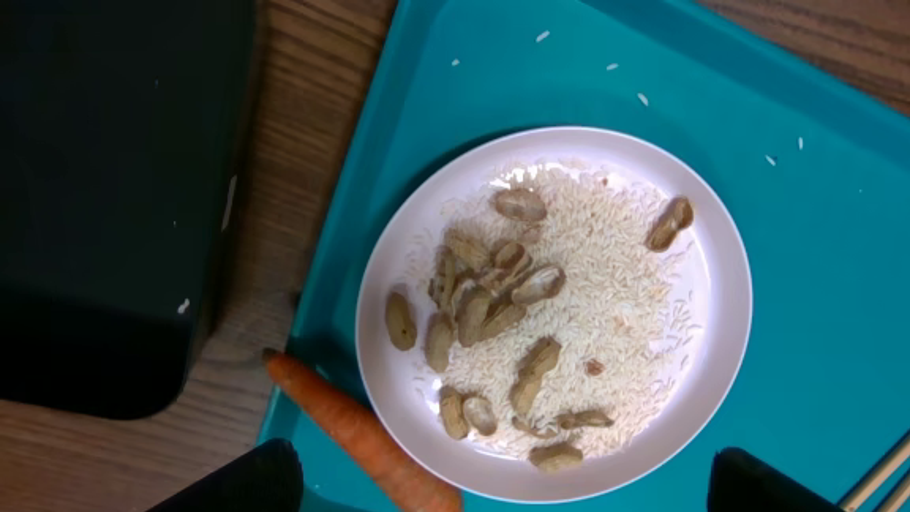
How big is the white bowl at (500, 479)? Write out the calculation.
Real size ≈ 18.4 cm
Edge pixels: (357, 314), (751, 314)
Apparent size = 751 − 357 = 394 px
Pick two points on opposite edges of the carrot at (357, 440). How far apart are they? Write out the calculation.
Real size ≈ 2.1 cm
Edge pixels: (346, 453), (377, 418)
Apparent size = √((377 − 346)² + (453 − 418)²) = 47 px
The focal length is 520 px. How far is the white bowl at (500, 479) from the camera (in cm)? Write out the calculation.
Distance from the camera = focal length × real size ÷ apparent size = 520 × 18.4 ÷ 394 = 24.3 cm
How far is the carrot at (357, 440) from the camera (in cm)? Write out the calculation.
Distance from the camera = focal length × real size ÷ apparent size = 520 × 2.1 ÷ 47 = 23.2 cm
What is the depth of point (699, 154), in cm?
24.1
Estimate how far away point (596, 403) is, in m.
0.263
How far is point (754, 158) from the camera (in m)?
0.245
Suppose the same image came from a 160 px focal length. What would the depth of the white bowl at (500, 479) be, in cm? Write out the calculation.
Distance from the camera = focal length × real size ÷ apparent size = 160 × 18.4 ÷ 394 = 7.5 cm
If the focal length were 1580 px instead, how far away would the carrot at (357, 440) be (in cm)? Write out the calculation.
Distance from the camera = focal length × real size ÷ apparent size = 1580 × 2.1 ÷ 47 = 70.6 cm
